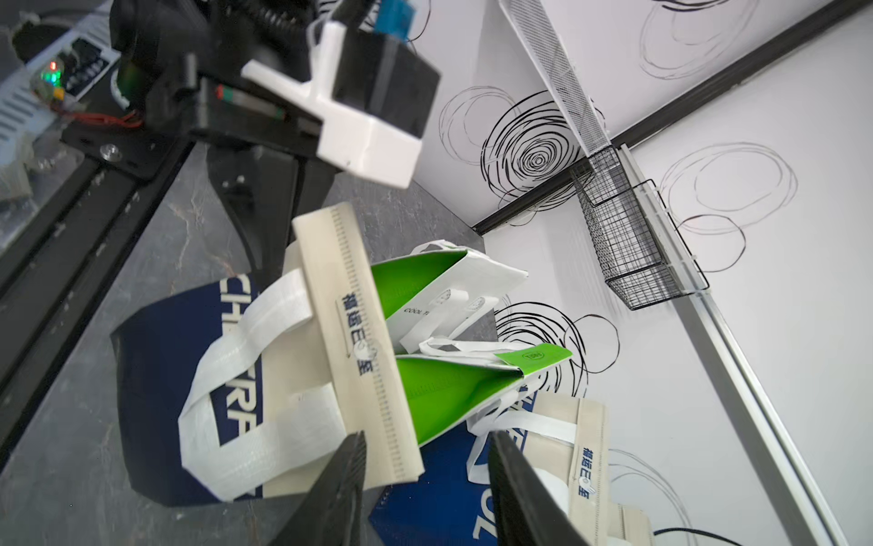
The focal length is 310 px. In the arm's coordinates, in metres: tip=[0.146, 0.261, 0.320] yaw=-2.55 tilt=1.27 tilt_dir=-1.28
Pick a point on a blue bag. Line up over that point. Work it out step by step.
Blue bag: at (165, 378)
Spot straight below the gripper: (291, 477)
Error right in the image ≈ -0.061 m
Error up in the image ≈ 0.047 m
Image right, in the arm's axes = (cos(yaw), sin(yaw)) = (cos(-2.55), sin(-2.55)) = (-0.830, -0.558)
Image up, in the arm's axes = (-sin(yaw), cos(yaw)) = (0.558, -0.830)
Move = error right · image right + error up · image up = -0.061 · (-0.830, -0.558) + 0.047 · (0.558, -0.830) = (0.077, -0.005) m
New position = tip + move = (0.146, 0.261) + (0.077, -0.005) = (0.223, 0.256) m
Distance to move = √(0.077² + (-0.005)²) = 0.077 m
Lined up already (within 0.02 m)? 0.077 ≥ 0.02, so no
